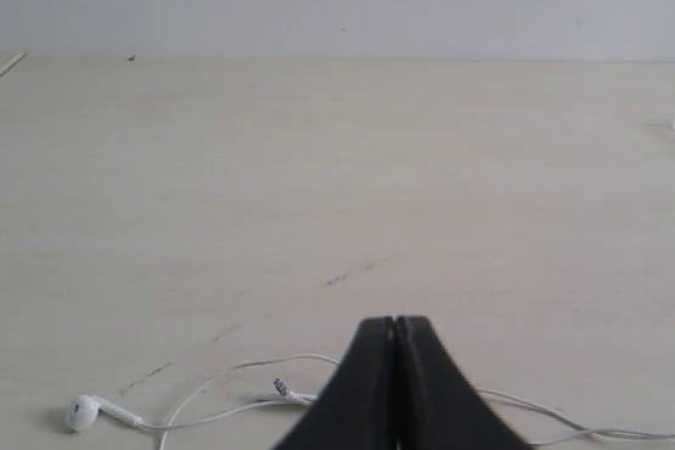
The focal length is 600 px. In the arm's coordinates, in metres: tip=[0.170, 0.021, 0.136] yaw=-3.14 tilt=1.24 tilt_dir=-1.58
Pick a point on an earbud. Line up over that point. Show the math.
Earbud: pixel (84, 412)
Going straight down, the gripper lands: below the picture
Gap right in the picture ≈ -0.140 m
Gap up in the picture ≈ 0.089 m
Picture right, in the arm's axes = (cos(yaw), sin(yaw)) = (cos(-3.14), sin(-3.14)) = (-1.000, -0.002)
Picture up, in the arm's axes = (-sin(yaw), cos(yaw)) = (0.002, -1.000)
Move = gap right × picture right + gap up × picture up = -0.140 × (-1.000, -0.002) + 0.089 × (0.002, -1.000) = (0.140, -0.089) m
New position = tip + move = (0.170, 0.021) + (0.140, -0.089) = (0.310, -0.068) m
Distance to move = √(0.140² + (-0.089)²) = 0.166 m
Lined up before the move (within 0.02 m)? 0.166 ≥ 0.02, so no
